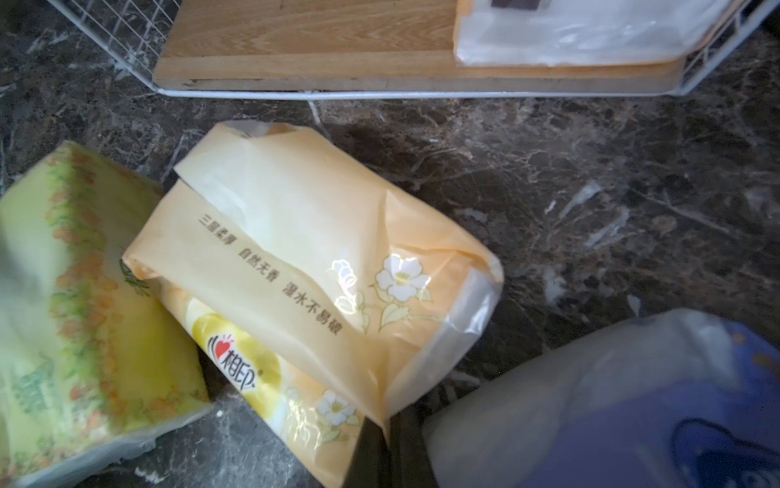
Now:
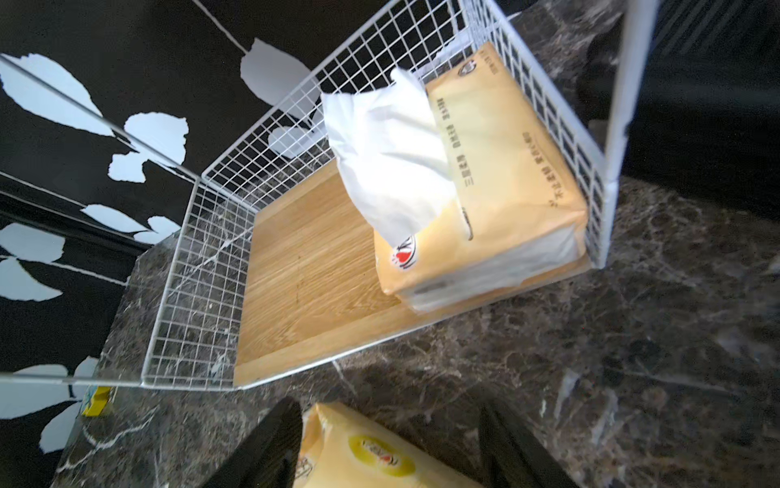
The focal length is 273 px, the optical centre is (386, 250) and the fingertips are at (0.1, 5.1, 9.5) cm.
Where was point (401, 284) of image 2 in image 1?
out of view
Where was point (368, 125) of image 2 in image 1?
out of view
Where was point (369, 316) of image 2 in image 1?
[386, 53]
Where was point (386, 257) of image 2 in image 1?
out of view
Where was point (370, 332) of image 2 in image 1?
[381, 70]
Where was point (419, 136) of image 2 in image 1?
out of view
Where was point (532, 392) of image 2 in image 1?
[545, 191]
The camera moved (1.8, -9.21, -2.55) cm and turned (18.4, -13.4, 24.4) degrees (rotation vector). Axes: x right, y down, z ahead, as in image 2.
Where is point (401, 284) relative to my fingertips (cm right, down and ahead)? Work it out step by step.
In image 1: out of view, so can't triangulate
Depth by eye ~ 13.5 cm
Right of the camera ~ 0.7 cm
Down from the camera ~ 1.5 cm
From the fingertips = (right, down, depth) - fingertips = (0.7, 1.5, 13.5) - (0.1, 5.1, 9.5) = (0.6, -3.6, 4.0) cm
Is that point where the fingertips would close? no
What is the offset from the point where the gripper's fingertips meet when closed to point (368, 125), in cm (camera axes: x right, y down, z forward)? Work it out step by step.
In image 1: out of view, so can't triangulate
Depth by eye ~ 16.9 cm
Right of the camera ~ -1.1 cm
Down from the camera ~ -7.2 cm
From the fingertips = (right, down, depth) - fingertips = (-1.1, -7.2, 16.9) - (0.1, 5.1, 9.5) = (-1.2, -12.3, 7.4) cm
Is that point where the fingertips would close? no
